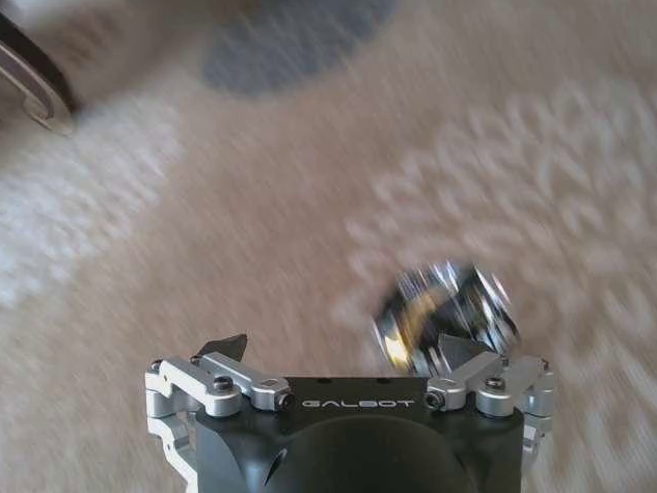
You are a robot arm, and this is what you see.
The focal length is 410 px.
The camera's distance to the point at (577, 463) comes out to 245 mm.
As the crow flies, the point at (610, 309) to the point at (627, 358) is 35 mm.
From the lens, the point at (610, 309) is about 288 mm away.
Comparing the point at (556, 341) with the point at (606, 458), the object at greater depth is the point at (556, 341).
Comparing the point at (627, 358) with the point at (654, 226), the object at greater depth is the point at (654, 226).
The 3D distance between the point at (654, 226) and the point at (656, 304) comes to 69 mm.
The Euclidean distance from the point at (577, 463) to the point at (606, 458) measures 16 mm.
Relative to the camera, the point at (656, 304) sits at a depth of 283 mm.
